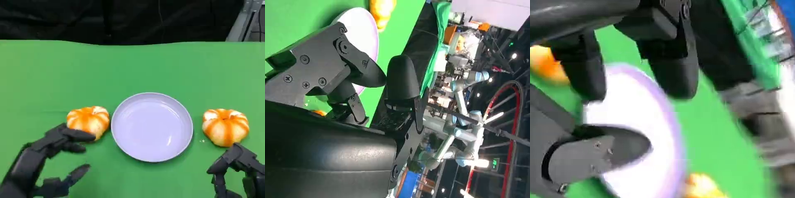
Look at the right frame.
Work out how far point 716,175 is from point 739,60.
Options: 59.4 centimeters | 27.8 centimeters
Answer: 59.4 centimeters
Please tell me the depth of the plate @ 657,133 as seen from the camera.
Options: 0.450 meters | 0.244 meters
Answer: 0.450 meters
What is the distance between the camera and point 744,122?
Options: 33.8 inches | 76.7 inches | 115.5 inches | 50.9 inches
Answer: 115.5 inches
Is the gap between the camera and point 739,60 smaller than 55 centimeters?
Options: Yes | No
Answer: No
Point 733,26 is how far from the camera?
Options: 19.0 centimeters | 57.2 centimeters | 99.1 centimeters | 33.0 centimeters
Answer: 99.1 centimeters
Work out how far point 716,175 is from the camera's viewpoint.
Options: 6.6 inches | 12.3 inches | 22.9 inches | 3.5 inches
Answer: 22.9 inches
